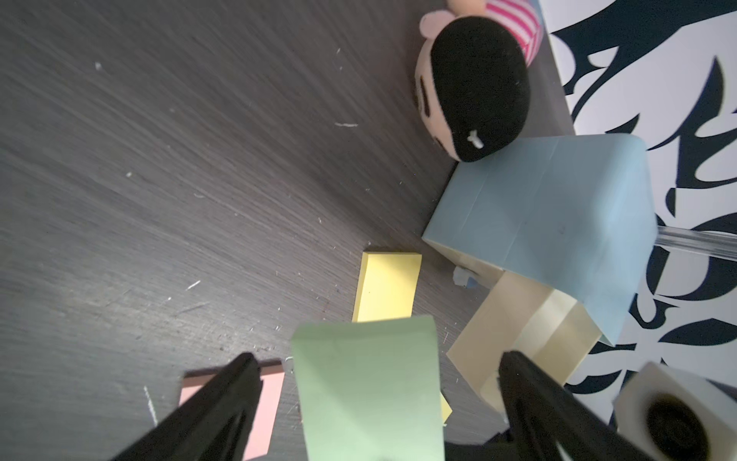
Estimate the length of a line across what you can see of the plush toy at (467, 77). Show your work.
Real size ≈ 9.3 cm
Endpoints: (415, 72), (528, 84)
Size in the image = sqrt((528 - 415)^2 + (84 - 72)^2) = 114 px
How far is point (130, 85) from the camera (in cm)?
15.5
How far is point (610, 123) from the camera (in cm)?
48.9
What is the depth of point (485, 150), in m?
0.24
